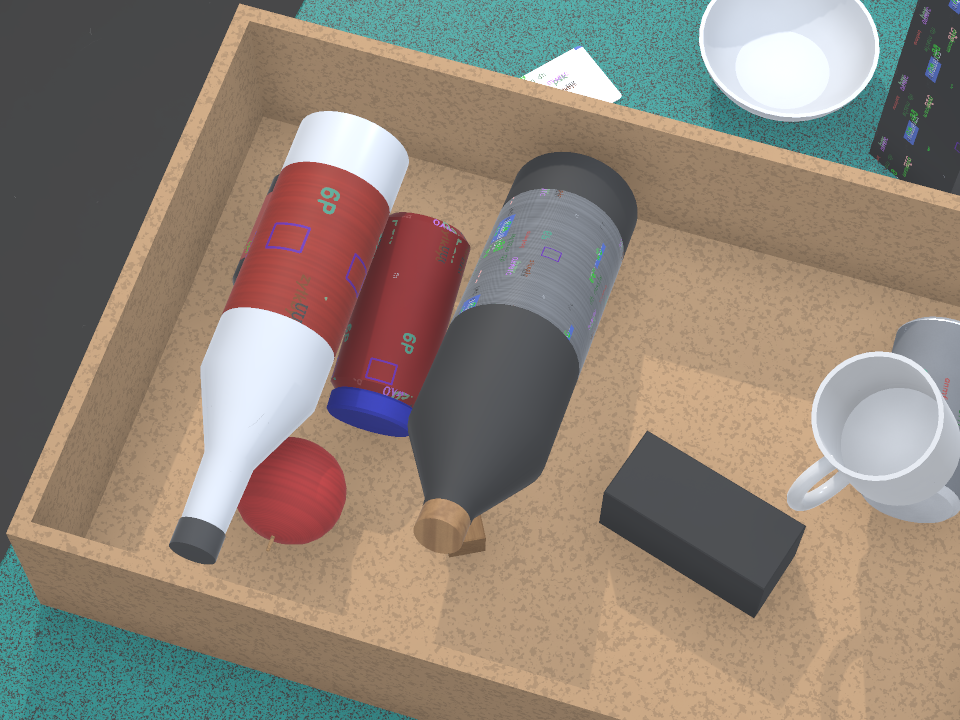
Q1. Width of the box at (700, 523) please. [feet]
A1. 0.2 feet

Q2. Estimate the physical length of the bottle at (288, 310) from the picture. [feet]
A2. 1.0 feet

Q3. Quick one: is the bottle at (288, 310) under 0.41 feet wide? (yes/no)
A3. yes

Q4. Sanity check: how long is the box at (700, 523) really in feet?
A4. 0.4 feet

